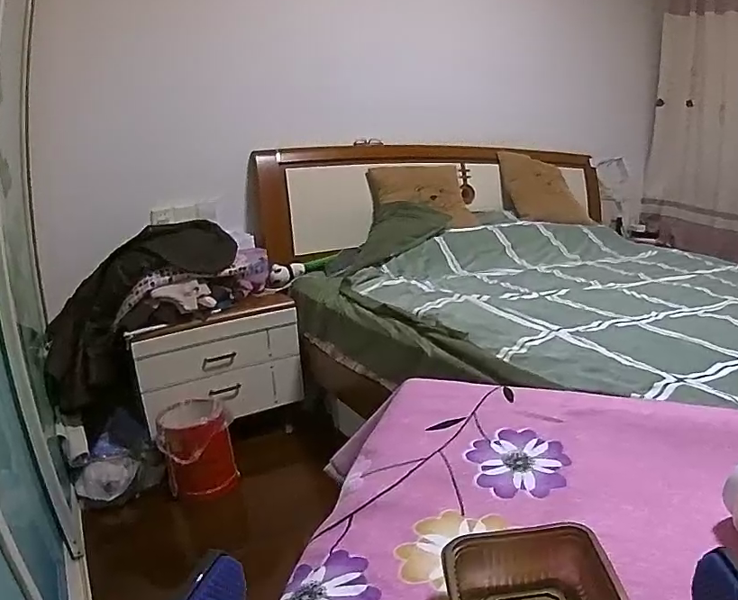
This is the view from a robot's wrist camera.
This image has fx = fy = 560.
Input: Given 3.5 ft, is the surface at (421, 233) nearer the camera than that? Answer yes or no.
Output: No.
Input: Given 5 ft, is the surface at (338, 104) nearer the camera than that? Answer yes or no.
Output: No.
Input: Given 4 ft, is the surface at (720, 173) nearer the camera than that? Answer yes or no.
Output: No.
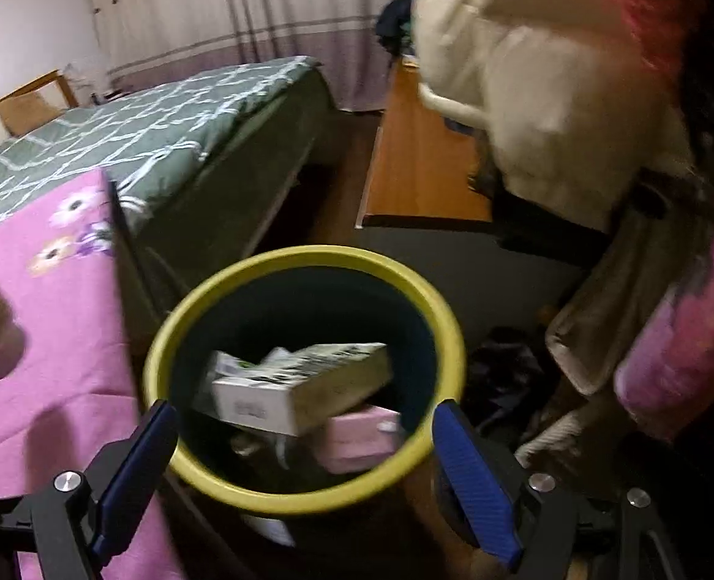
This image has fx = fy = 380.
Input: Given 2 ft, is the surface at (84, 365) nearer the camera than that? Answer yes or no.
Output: Yes.
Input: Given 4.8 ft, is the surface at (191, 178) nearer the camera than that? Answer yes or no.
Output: Yes.
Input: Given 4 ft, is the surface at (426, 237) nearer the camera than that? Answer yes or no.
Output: Yes.
